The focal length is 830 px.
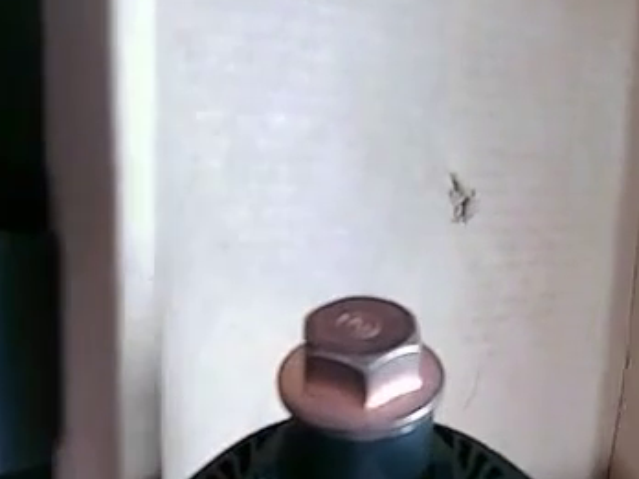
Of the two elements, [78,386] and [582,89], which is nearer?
[78,386]

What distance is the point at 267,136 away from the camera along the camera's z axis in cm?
17.5

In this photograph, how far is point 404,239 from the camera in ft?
0.654

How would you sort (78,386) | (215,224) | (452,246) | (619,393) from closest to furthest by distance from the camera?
(78,386) < (215,224) < (452,246) < (619,393)

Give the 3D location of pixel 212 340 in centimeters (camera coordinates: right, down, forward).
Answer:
(-2.2, 2.1, 17.6)

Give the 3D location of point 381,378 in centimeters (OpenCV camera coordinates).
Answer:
(0.8, 1.8, 10.5)

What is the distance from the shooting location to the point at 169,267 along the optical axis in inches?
6.65

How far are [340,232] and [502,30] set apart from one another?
0.066 meters

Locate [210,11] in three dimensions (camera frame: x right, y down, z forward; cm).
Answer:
(-2.0, -4.3, 16.3)

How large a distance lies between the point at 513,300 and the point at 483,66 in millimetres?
64

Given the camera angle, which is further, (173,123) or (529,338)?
(529,338)

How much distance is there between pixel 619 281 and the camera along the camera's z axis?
249 millimetres

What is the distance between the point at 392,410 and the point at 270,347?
81 mm

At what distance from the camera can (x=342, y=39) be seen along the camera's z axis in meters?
0.180

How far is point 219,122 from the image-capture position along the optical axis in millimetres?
168

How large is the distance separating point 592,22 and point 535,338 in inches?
3.48

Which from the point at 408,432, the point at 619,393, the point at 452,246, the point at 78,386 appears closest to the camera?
the point at 408,432

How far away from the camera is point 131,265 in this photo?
11.9 cm

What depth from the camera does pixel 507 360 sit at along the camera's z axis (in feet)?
0.747

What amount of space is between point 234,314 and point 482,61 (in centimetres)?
8.6

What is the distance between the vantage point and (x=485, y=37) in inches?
7.93

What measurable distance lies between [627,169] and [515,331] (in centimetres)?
6.1
